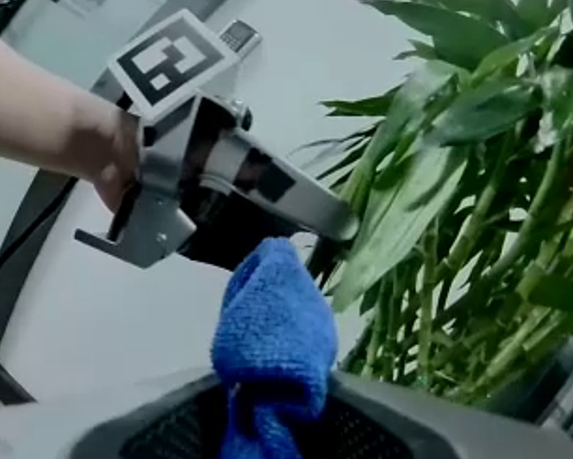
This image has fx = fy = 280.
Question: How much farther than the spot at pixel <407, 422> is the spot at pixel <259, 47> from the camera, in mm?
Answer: 598 millimeters

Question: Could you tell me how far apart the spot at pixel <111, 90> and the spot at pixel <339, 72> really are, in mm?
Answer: 630 millimeters

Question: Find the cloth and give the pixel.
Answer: <276, 325>

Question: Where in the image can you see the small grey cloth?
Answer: Can't see any small grey cloth

